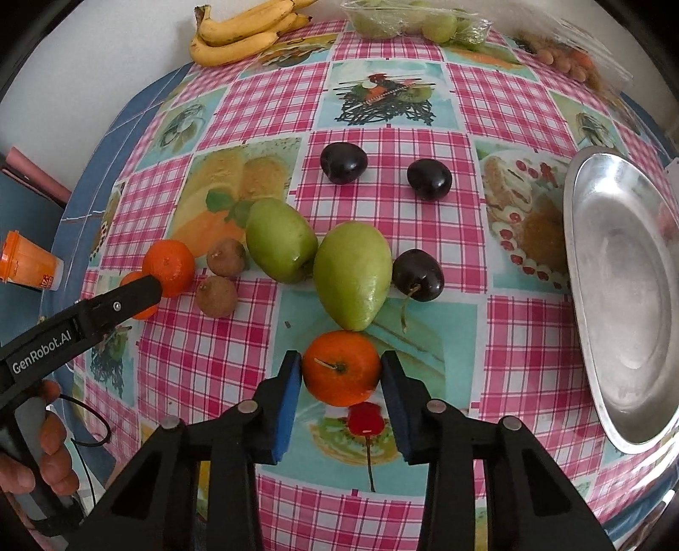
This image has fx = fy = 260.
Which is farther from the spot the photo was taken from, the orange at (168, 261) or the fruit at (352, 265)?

The orange sits farther back.

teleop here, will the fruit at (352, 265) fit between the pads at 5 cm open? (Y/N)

Y

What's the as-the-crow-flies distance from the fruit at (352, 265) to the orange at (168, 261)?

Approximately 0.119 m.

